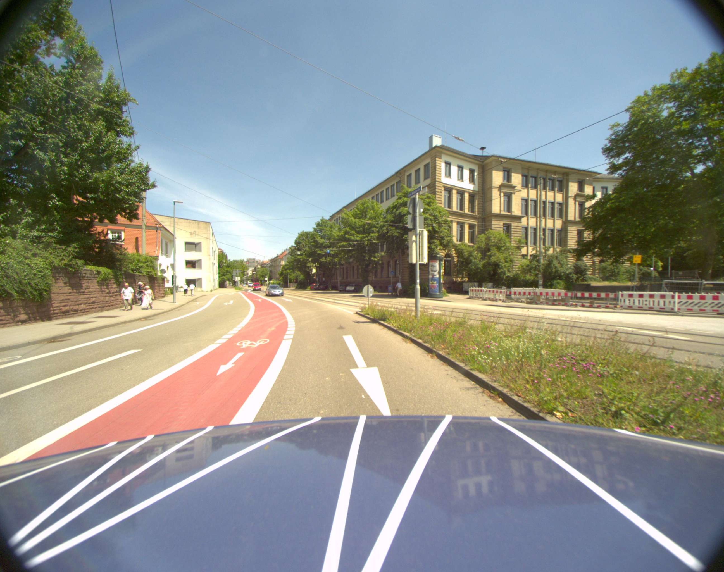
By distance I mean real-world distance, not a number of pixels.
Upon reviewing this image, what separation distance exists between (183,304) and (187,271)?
3271 centimetres

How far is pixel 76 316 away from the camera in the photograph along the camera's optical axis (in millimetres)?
12416

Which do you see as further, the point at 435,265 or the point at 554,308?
the point at 435,265

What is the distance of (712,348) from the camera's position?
640 cm

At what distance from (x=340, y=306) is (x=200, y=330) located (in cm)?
951

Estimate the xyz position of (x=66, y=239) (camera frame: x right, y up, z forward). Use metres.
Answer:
(-16.88, 2.81, 14.46)

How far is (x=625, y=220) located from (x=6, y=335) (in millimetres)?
39161

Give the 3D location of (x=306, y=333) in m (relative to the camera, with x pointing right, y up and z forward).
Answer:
(-1.96, -1.52, 8.80)

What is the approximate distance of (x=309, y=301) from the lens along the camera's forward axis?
23016 millimetres

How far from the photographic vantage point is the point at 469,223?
36689mm

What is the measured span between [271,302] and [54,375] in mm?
17616

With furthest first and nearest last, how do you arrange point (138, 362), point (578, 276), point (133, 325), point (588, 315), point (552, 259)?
1. point (578, 276)
2. point (552, 259)
3. point (588, 315)
4. point (133, 325)
5. point (138, 362)

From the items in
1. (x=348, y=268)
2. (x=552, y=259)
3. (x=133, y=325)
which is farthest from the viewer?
(x=348, y=268)

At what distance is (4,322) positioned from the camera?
9280mm

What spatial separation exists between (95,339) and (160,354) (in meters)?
4.62

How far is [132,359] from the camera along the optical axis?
6.20 m

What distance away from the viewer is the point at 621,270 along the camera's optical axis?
38.9m

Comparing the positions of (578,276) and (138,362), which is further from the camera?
(578,276)

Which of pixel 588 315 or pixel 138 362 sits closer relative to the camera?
pixel 138 362

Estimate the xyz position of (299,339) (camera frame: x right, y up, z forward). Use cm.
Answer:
(-197, -155, 775)

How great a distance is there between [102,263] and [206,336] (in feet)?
58.2

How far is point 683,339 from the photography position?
7402 millimetres

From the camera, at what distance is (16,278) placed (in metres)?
9.44
